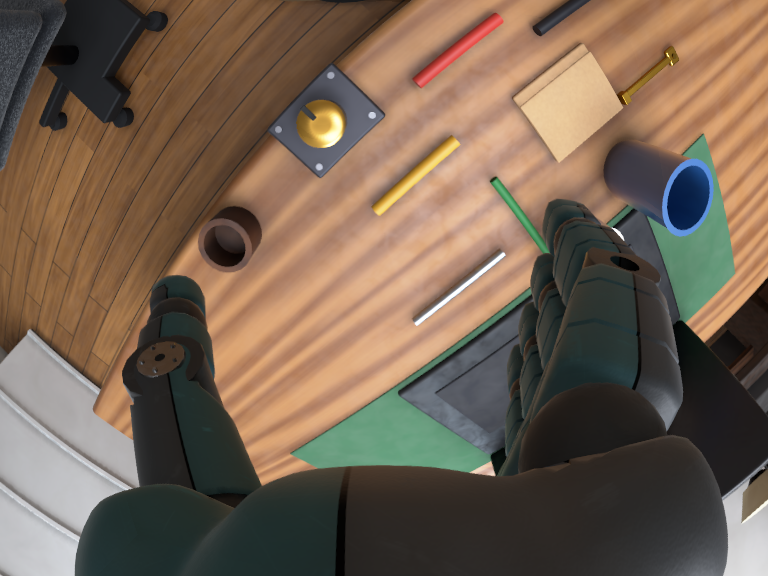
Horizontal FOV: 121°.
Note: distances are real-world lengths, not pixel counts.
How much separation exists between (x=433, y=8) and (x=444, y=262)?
32.5 cm

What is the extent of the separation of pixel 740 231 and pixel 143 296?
1.949 metres

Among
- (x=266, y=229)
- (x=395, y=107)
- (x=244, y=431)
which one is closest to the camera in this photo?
(x=395, y=107)

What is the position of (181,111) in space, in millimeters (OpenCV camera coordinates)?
(-674, -587, 986)

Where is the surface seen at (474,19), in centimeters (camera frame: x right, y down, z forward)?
(10.4, -30.7, 33.0)

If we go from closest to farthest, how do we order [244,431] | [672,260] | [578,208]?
1. [578,208]
2. [672,260]
3. [244,431]

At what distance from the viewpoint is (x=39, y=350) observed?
4.515ft

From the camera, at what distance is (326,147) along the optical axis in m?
0.397

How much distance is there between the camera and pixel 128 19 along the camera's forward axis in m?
0.697

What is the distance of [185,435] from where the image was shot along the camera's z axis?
0.264ft

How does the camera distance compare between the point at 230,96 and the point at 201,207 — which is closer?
the point at 230,96

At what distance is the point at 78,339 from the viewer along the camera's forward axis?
1.439m

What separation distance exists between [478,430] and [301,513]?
2.321 ft

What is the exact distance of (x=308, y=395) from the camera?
60.7 cm

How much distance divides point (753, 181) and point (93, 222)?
2.035 metres

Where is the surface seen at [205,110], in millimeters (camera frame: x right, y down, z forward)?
(-582, -579, 995)

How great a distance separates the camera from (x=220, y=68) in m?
0.930

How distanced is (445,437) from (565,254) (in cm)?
64.5

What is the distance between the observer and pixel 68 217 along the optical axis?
3.675 feet

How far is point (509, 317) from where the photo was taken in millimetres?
523

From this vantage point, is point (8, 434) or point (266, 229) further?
point (8, 434)

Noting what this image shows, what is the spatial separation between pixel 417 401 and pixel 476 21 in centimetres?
57.1

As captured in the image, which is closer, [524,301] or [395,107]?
[395,107]
